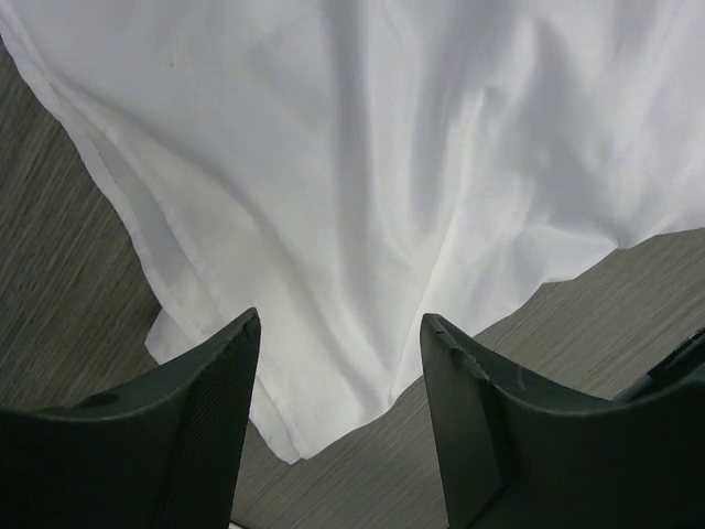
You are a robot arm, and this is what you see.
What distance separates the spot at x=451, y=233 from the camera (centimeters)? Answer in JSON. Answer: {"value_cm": 22.8}
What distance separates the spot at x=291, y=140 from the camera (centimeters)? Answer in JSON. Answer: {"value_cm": 19.4}
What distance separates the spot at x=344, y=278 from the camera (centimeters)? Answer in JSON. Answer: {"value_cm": 23.2}
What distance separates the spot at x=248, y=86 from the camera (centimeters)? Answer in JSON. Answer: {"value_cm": 18.1}
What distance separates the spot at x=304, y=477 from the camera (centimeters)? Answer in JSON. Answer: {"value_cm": 30.7}
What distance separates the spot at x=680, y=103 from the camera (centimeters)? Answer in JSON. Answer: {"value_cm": 21.1}
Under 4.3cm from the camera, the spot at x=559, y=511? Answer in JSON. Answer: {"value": false}
